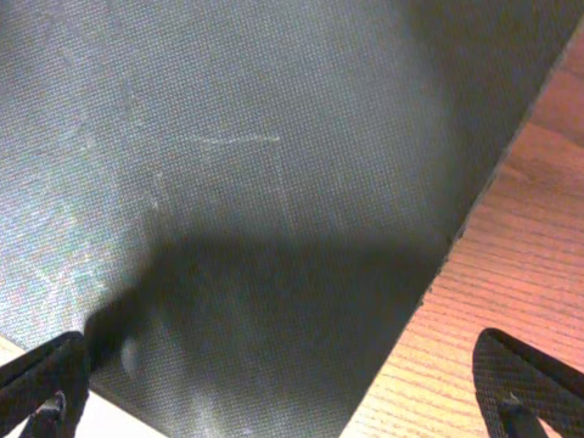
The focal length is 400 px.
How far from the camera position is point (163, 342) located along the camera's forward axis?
9.8 centimetres

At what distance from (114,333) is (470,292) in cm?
14.1

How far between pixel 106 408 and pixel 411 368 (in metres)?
0.140

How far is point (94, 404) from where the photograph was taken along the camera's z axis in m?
0.179

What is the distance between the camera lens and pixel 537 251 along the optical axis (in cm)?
17.0

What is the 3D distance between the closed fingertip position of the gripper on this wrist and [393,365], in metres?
0.096

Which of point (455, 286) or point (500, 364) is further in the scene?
point (455, 286)

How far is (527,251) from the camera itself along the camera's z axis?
0.558ft

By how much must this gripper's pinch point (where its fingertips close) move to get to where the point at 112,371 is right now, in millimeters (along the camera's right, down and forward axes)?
(-42, 5, 4)

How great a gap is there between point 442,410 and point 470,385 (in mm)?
16

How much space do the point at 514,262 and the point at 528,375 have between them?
109 millimetres

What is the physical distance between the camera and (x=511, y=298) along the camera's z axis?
171 millimetres

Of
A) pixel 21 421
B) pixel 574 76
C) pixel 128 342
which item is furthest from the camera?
pixel 574 76

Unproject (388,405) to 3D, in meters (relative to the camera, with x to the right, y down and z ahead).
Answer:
(0.042, 0.081, 0.173)

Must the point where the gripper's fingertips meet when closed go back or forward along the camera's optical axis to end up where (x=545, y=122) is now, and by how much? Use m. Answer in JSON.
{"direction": "forward", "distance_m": 0.075}

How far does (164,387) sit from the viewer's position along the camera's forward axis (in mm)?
98

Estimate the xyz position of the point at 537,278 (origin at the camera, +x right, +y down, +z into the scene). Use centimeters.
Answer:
(10.3, 2.5, 17.0)

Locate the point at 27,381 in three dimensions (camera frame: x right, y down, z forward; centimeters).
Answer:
(-5.1, 3.1, 7.3)

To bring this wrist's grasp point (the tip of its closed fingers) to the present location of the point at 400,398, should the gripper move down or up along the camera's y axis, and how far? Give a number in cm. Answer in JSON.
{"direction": "down", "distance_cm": 4.3}

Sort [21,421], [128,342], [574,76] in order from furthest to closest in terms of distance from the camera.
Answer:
[574,76], [128,342], [21,421]

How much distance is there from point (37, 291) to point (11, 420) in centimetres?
3.7

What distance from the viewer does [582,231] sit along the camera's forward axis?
16.9cm

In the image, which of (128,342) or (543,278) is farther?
(543,278)

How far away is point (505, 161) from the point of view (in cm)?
17.1

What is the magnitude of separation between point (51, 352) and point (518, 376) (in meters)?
0.095

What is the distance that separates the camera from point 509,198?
171mm

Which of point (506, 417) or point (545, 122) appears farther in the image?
point (545, 122)
